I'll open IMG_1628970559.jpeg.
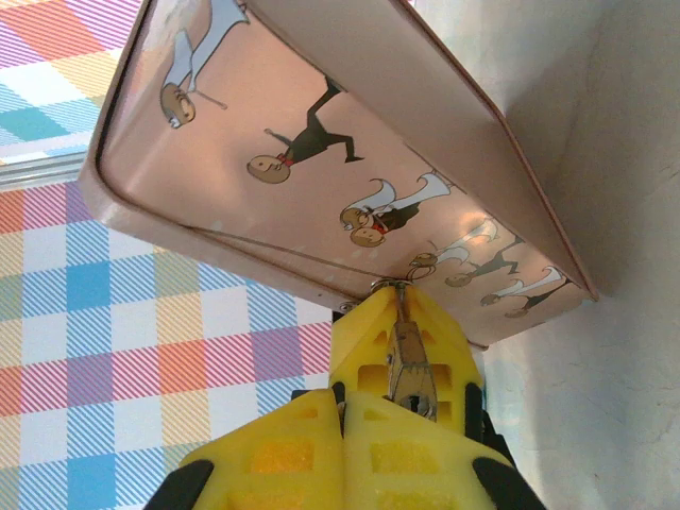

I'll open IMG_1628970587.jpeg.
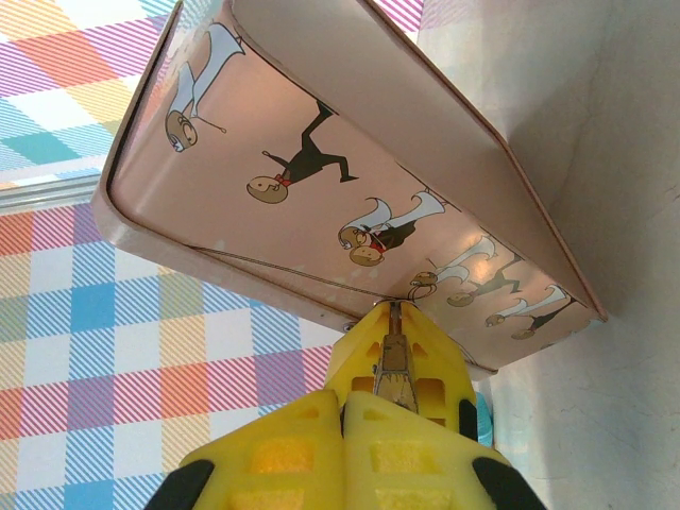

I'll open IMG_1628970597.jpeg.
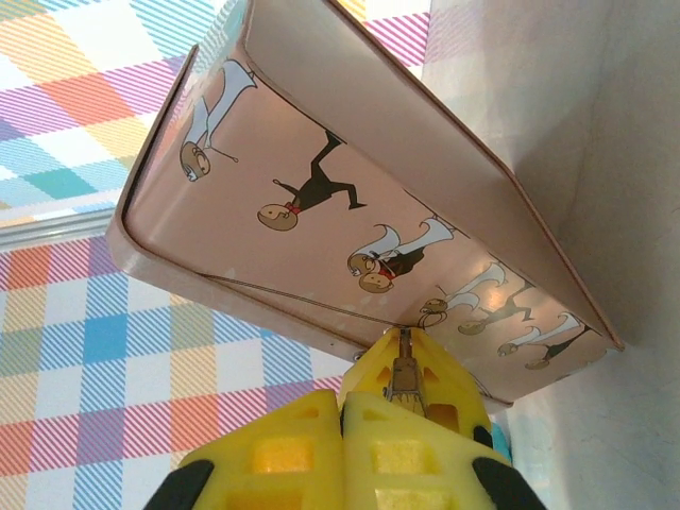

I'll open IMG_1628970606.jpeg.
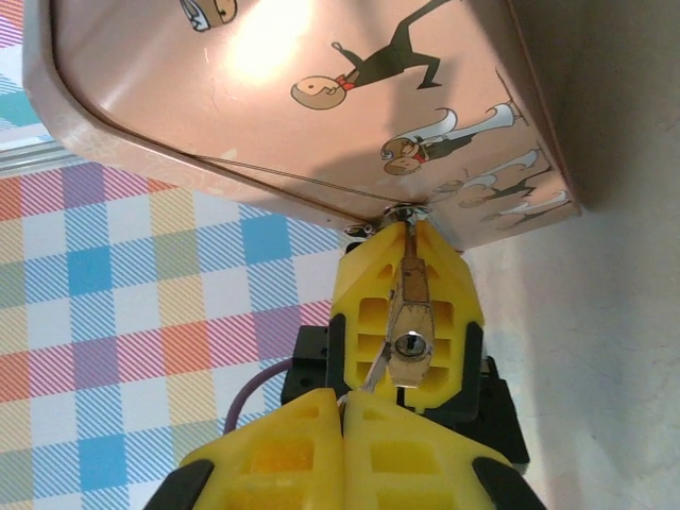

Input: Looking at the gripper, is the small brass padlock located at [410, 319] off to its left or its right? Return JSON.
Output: {"estimate": "right"}
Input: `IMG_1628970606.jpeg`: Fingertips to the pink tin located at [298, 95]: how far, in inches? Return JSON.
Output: {"estimate_in": 2.8}
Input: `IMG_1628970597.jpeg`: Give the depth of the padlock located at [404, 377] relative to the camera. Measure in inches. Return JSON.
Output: {"estimate_in": 5.1}
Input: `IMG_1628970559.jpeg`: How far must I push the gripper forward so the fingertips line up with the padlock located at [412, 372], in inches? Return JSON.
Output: {"estimate_in": 0.9}
